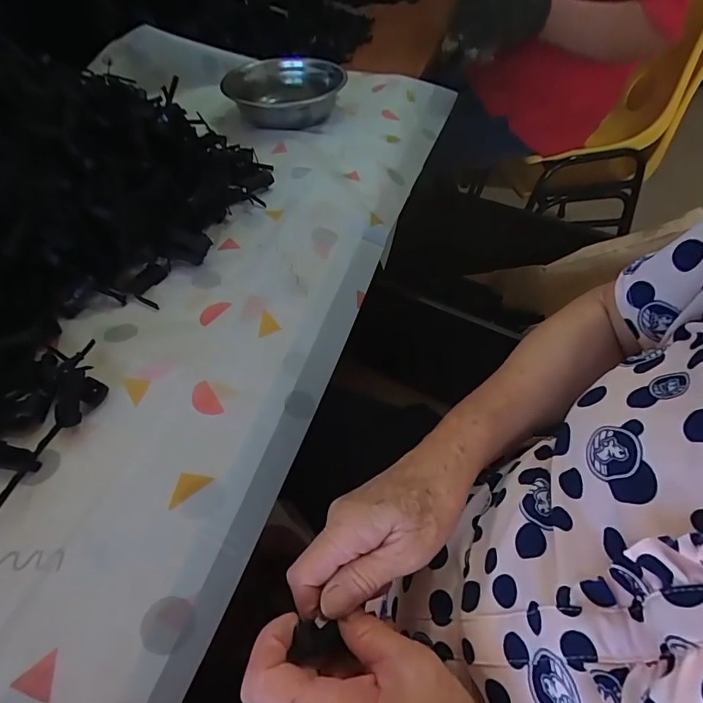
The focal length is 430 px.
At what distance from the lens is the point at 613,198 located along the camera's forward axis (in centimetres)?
106.9

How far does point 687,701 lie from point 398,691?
0.112 metres

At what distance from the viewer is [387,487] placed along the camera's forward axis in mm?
262

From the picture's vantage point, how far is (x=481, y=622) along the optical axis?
0.763ft

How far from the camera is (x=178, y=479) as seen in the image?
13.29 inches

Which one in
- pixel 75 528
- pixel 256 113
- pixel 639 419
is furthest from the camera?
pixel 256 113

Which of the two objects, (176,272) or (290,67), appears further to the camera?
(290,67)

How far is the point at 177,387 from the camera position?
0.387 metres

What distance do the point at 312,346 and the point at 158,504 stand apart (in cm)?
19.6

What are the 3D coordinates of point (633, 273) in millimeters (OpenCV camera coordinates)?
(198, -55, 304)

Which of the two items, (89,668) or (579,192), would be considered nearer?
(89,668)

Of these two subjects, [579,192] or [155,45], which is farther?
[579,192]

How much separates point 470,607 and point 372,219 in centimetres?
44.0

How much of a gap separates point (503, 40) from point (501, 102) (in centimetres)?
11.8

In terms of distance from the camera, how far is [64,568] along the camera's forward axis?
0.979 ft

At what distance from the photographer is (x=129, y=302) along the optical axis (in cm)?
47.1

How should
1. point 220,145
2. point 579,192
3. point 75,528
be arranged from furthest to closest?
point 579,192 > point 220,145 > point 75,528

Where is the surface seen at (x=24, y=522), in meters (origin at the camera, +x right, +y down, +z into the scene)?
(-0.244, 0.127, 0.323)

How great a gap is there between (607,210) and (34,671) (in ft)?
4.264

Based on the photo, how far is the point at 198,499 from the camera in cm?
33.0

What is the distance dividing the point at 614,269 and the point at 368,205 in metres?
0.694

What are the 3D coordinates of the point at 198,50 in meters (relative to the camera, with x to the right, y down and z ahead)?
(-0.287, -0.564, 0.811)

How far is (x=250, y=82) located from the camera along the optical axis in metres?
0.745
